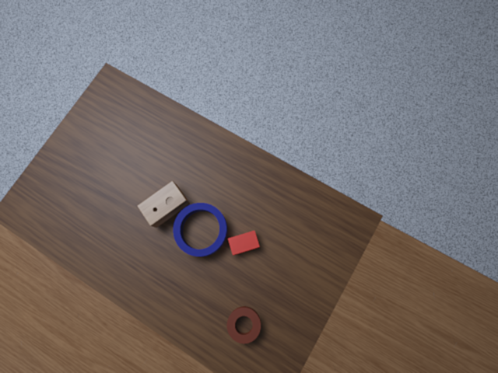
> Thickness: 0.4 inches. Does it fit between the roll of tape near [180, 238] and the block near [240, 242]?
No.
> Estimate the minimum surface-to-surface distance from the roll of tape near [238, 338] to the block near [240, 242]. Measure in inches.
3.7
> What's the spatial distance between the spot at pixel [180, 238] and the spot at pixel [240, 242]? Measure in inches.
4.5
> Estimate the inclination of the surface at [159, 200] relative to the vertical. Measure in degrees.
90
